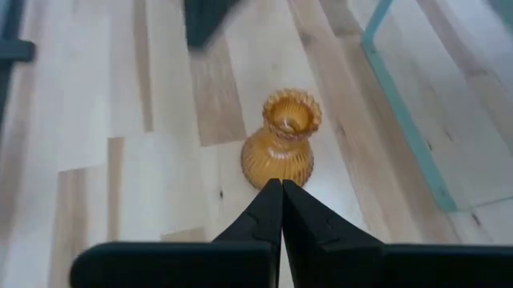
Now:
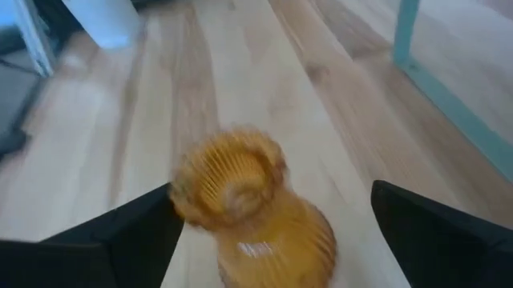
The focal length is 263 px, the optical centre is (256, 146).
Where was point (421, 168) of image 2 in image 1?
[364, 121]
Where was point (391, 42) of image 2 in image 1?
[363, 29]
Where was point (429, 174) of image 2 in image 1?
[368, 124]
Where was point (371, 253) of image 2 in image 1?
[331, 164]
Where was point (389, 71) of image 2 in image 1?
[357, 51]
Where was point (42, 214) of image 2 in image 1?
[81, 122]
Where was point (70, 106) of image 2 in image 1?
[75, 22]
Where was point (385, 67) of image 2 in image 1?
[354, 47]
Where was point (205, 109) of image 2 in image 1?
[219, 53]
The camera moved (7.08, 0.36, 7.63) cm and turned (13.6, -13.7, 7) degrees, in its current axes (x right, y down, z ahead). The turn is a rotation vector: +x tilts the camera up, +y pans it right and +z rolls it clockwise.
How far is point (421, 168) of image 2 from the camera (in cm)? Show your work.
In image 1: (364, 121)
Lens distortion: small
Without the rotation = (364, 121) rotated by (-13.6, 13.7, -7) degrees = (447, 166)
Disparity in x = 447 − 421 = 26 px
Pixels from centre = 447 − 256 = 191 px
Depth = (focal length × move right − pixels from centre × move ahead) / disparity = (263 × 7.08 − 191 × 7.63) / 26 = (1862.04 − 1457.33) / 26 = 404.71 / 26 = 15.6 cm
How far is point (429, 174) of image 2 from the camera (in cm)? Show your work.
In image 1: (368, 124)
Lens distortion: small
Without the rotation = (368, 124) rotated by (-13.6, 13.7, -7) degrees = (453, 168)
Disparity in x = 453 − 429 = 24 px
Pixels from centre = 453 − 256 = 197 px
Depth = (focal length × move right − pixels from centre × move ahead) / disparity = (263 × 7.08 − 197 × 7.63) / 24 = (1862.04 − 1503.11) / 24 = 358.93 / 24 = 15.0 cm
